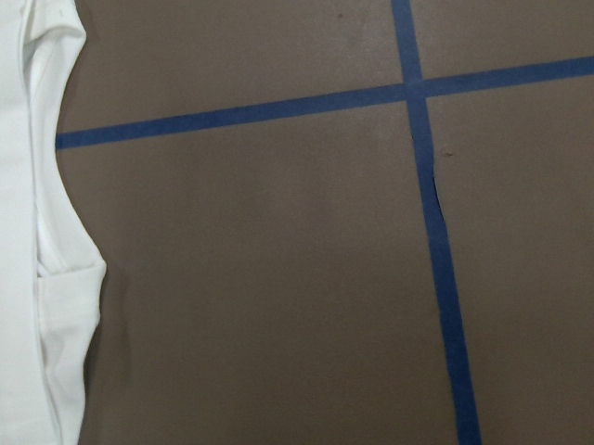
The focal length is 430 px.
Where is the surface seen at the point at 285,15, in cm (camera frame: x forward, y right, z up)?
(24.4, -0.7, 11.7)

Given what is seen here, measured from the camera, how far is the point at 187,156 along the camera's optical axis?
23.2cm

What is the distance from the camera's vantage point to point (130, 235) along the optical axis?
22.6 cm

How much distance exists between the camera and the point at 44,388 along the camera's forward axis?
204 mm

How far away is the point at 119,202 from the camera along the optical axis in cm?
23.0

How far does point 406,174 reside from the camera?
215mm

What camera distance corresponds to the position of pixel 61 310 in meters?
0.213

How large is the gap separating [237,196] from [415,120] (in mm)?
100

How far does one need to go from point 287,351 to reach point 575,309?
0.434ft

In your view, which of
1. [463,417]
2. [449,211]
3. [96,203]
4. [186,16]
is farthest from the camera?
[186,16]

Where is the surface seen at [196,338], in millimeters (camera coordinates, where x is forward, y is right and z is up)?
(210, -50, -58)

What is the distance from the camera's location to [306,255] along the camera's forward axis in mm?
212

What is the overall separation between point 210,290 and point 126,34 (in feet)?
0.529

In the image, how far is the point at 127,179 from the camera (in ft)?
0.764

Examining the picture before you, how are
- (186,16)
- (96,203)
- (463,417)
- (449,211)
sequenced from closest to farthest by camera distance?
1. (463,417)
2. (449,211)
3. (96,203)
4. (186,16)

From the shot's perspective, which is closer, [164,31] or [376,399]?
[376,399]

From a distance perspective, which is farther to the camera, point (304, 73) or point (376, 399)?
point (304, 73)

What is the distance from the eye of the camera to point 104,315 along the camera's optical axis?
0.716 ft

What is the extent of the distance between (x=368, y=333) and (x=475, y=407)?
56 mm

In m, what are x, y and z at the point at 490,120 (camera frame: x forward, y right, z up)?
(0.216, 0.097, 0.051)

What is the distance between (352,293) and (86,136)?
0.171 m

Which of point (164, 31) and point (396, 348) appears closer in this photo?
point (396, 348)

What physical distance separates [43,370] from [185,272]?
81 millimetres
